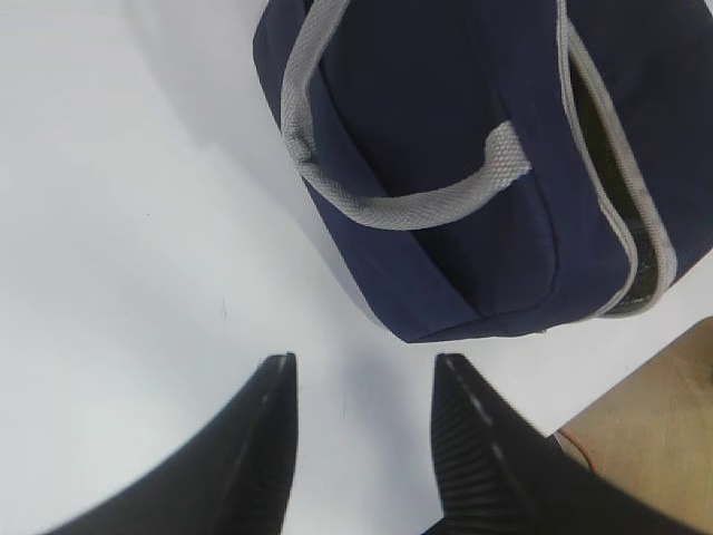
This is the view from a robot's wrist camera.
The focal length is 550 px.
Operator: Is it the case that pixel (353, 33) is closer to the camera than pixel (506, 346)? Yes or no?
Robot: yes
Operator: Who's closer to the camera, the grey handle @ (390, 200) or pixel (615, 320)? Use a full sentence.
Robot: Between the grey handle @ (390, 200) and pixel (615, 320), the lens is nearest to the grey handle @ (390, 200).
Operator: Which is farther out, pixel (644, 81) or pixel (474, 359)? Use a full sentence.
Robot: Looking at pixel (644, 81) and pixel (474, 359), the one further back is pixel (474, 359).
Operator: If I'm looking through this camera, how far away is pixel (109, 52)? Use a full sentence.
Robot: The camera sees pixel (109, 52) at a depth of 382 millimetres.
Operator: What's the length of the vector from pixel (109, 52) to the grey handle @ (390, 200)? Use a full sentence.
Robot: The distance of pixel (109, 52) from the grey handle @ (390, 200) is about 254 millimetres.
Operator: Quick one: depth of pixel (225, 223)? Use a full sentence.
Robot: The distance from the camera to pixel (225, 223) is 381 millimetres.
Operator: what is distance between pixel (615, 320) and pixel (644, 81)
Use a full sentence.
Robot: Taking depth into account, pixel (615, 320) and pixel (644, 81) are 237 millimetres apart.
